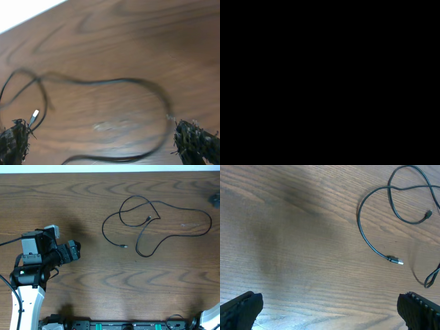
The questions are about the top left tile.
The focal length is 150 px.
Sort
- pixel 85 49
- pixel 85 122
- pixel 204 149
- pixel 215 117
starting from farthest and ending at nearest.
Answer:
pixel 85 49 → pixel 85 122 → pixel 215 117 → pixel 204 149

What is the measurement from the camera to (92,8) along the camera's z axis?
1.071 feet

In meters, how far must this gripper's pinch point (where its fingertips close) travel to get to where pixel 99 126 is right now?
0.195

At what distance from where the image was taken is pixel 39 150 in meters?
0.322

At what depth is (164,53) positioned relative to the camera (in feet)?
0.864

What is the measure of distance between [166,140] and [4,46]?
48.2 cm

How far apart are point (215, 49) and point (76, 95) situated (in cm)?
25.5

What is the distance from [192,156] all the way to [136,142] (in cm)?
19.1

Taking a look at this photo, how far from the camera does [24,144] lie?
0.296 ft

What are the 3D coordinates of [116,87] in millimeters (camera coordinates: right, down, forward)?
(11, 10, 283)

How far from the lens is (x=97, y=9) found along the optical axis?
32.2 cm

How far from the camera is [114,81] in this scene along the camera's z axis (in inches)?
11.27

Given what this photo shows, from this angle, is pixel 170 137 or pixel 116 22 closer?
pixel 170 137

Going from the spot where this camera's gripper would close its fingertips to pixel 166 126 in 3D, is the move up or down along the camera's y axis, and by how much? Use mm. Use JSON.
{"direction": "down", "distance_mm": 37}

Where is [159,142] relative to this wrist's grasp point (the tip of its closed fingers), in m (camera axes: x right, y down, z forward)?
(0.087, 0.062, 0.151)

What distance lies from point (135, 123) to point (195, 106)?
9.7 cm

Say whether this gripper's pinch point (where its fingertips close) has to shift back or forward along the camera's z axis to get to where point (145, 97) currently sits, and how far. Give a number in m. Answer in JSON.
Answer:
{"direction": "forward", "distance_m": 0.168}

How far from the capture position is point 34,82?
354 mm

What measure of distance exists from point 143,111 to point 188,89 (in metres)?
0.079

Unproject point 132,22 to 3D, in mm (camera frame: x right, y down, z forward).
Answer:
(43, -117, 291)

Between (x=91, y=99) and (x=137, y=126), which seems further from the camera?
(x=91, y=99)

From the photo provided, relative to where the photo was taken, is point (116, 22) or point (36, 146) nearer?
point (116, 22)

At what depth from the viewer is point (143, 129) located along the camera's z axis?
0.841 feet

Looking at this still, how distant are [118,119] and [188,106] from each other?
0.379ft

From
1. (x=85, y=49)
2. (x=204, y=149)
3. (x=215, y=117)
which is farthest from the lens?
(x=85, y=49)

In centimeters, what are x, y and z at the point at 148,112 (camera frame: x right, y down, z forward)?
(6.4, 5.1, 25.8)

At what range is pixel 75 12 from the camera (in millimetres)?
342
